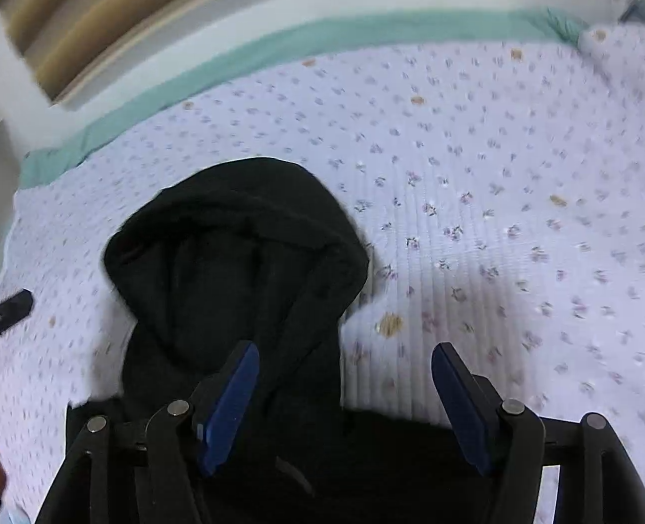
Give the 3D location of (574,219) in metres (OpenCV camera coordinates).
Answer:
(0.242, -0.043, 0.222)

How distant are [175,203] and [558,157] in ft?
1.323

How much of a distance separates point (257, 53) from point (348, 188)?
43.8cm

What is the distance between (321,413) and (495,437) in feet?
0.568

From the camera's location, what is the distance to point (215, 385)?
87 mm

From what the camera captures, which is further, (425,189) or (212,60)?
(212,60)

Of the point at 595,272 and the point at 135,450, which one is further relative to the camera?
the point at 595,272

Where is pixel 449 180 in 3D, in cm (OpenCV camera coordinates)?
(12.7, -8.3, 28.6)

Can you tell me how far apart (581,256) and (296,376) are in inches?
10.74

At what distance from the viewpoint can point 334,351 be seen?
0.234m

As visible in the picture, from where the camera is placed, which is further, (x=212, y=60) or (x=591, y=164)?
(x=212, y=60)

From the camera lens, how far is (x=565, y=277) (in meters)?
0.204

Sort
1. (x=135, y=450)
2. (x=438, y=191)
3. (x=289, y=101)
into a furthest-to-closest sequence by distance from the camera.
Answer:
(x=289, y=101) > (x=438, y=191) > (x=135, y=450)

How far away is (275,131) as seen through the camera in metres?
0.388

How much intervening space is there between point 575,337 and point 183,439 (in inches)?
10.44

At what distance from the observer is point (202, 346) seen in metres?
0.259

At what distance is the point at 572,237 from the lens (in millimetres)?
216

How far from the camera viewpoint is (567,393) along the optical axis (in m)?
0.162

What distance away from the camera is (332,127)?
0.364 meters

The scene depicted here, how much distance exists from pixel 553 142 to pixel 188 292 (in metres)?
0.436

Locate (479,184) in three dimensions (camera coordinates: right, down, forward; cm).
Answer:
(15.7, -7.9, 27.4)

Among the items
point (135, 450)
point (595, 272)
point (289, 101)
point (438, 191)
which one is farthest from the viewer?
point (289, 101)

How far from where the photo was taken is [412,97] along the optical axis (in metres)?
0.354
